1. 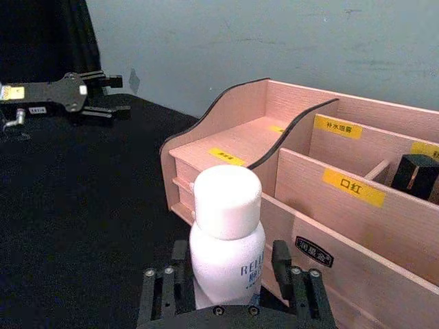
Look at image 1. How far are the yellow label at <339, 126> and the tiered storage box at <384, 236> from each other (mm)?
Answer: 113
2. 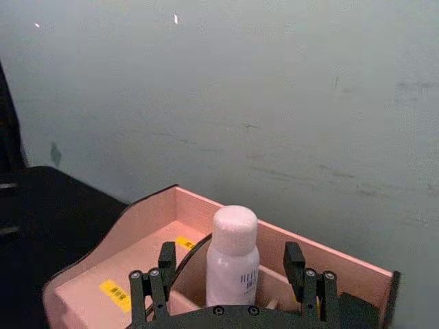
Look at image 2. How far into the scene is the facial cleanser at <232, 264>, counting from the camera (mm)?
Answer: 208
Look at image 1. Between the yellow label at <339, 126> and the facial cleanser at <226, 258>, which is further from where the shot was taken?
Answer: yellow label
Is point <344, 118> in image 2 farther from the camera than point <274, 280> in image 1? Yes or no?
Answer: yes
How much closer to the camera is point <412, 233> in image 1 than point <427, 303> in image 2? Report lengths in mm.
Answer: 115
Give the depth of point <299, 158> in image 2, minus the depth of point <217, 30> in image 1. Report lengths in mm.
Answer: -169
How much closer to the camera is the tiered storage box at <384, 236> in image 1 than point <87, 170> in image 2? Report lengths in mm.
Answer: 472
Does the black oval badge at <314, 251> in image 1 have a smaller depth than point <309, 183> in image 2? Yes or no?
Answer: yes
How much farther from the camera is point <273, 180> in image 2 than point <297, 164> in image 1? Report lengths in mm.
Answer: 126
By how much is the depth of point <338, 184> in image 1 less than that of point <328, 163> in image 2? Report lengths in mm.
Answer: 100
